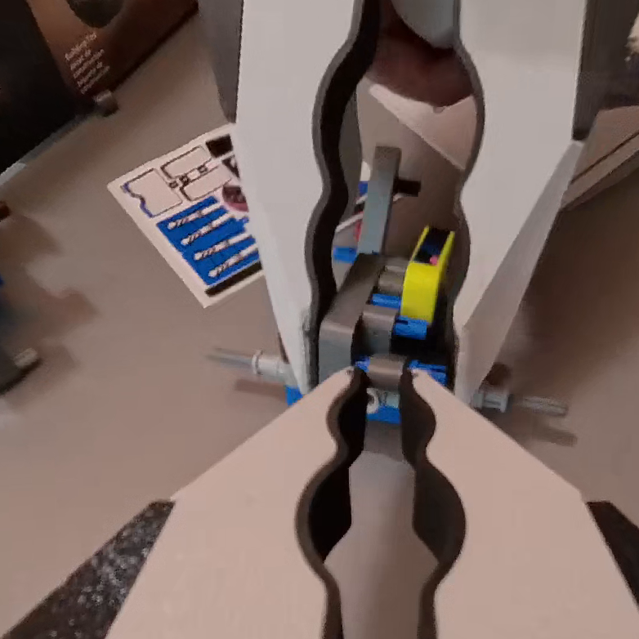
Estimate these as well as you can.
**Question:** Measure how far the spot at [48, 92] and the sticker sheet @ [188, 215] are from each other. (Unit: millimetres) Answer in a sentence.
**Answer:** A string stretched from the spot at [48, 92] to the sticker sheet @ [188, 215] would measure 79 mm.

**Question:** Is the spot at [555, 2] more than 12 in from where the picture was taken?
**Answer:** no

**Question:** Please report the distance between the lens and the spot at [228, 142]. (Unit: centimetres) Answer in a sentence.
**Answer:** The range from the camera to the spot at [228, 142] is 28.7 cm.

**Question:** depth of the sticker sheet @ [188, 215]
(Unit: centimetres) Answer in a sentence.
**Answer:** Looking through the camera, the sticker sheet @ [188, 215] is about 26.3 cm away.

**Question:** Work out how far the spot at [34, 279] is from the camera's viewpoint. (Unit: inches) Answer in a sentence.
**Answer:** The estimated depth of the spot at [34, 279] from the camera is 9.9 in.

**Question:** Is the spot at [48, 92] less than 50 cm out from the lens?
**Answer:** yes

